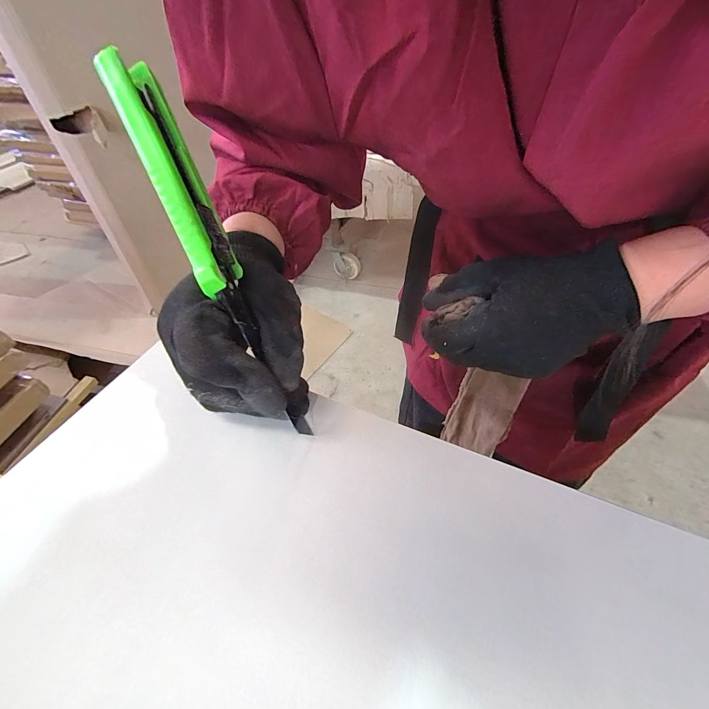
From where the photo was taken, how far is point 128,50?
89.0 cm

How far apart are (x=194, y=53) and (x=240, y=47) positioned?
34 mm

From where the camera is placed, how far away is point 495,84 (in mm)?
158

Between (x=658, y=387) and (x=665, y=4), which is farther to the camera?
(x=658, y=387)

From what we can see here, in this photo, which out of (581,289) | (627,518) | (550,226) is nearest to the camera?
(627,518)

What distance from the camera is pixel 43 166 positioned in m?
1.436

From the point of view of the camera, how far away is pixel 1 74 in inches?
46.59

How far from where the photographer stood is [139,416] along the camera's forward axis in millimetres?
202

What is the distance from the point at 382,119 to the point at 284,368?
0.148 m

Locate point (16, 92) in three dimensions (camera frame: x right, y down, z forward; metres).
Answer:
(-1.312, -1.017, 1.280)

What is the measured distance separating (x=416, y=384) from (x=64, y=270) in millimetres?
1804

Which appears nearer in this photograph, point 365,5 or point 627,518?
point 365,5

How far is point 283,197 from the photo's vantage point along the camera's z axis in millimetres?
251

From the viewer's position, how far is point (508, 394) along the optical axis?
1.084ft

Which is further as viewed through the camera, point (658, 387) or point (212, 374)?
point (658, 387)

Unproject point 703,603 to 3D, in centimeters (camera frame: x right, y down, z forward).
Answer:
(15.5, 11.1, 14.7)

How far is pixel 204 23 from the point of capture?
0.198 m

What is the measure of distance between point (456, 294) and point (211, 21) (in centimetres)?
22.9

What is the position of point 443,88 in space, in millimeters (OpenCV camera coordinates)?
(42, -126, 157)

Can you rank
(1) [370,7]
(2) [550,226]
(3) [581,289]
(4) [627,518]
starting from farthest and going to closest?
1. (2) [550,226]
2. (3) [581,289]
3. (4) [627,518]
4. (1) [370,7]

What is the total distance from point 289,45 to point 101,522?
283 mm

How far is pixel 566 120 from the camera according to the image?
0.150 m

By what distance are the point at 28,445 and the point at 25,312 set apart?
0.767 metres
